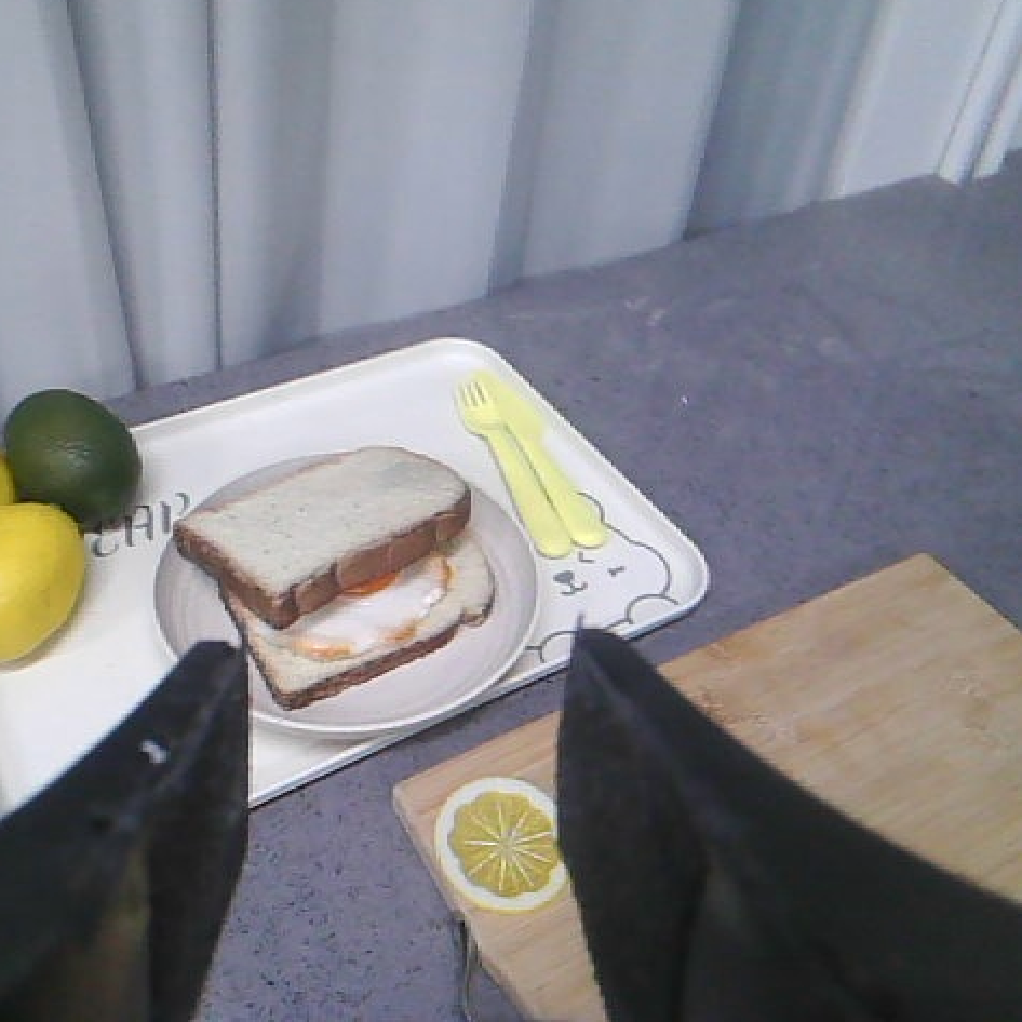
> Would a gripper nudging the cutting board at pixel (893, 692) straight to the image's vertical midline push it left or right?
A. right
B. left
B
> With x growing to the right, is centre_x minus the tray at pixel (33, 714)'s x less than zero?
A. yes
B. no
B
